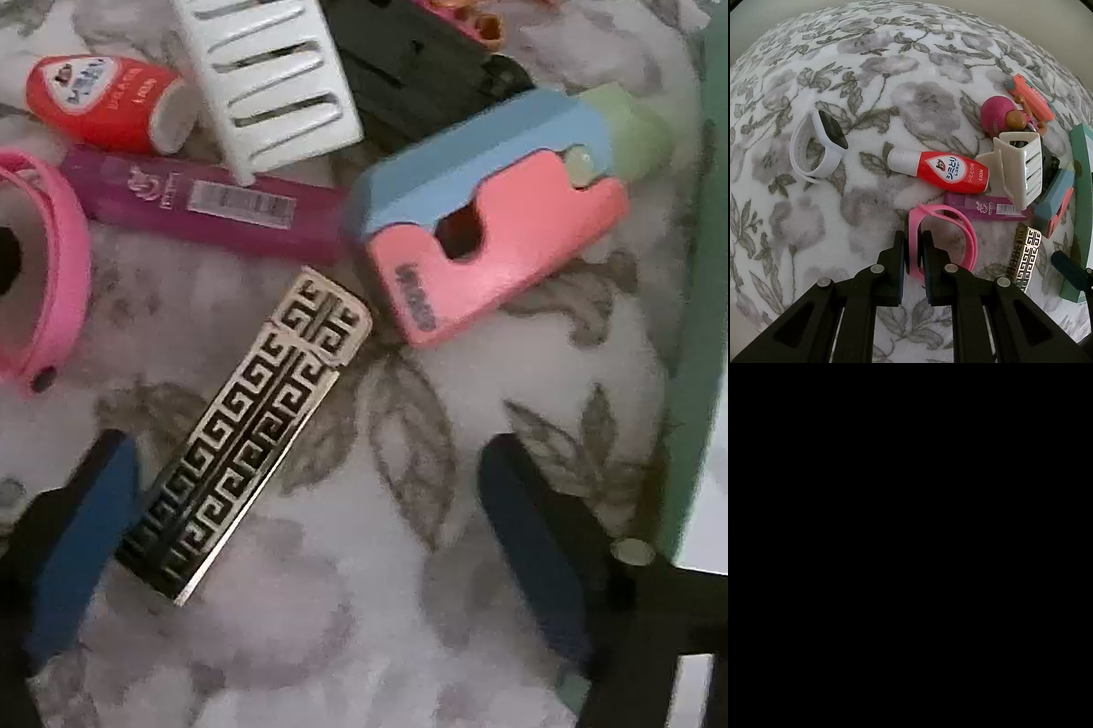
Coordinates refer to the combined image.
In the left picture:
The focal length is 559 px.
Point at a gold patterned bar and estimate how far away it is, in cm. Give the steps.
Location: (250, 437)
Endpoints: (205, 409), (284, 463)
Span in the image = √((284 - 205)² + (463 - 409)²) = 96 px
Real span ≈ 2.0 cm
Depth = focal length · real span / span in the image = 559 · 2.0 / 96 = 11.6 cm
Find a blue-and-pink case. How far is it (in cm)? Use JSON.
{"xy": [475, 230], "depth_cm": 11.7}
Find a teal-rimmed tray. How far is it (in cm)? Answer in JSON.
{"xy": [707, 232], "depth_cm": 12.2}
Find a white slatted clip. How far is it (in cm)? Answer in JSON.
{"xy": [268, 58], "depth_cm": 11.3}
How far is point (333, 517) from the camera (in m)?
0.12
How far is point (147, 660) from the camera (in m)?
0.11
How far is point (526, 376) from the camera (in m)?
0.13
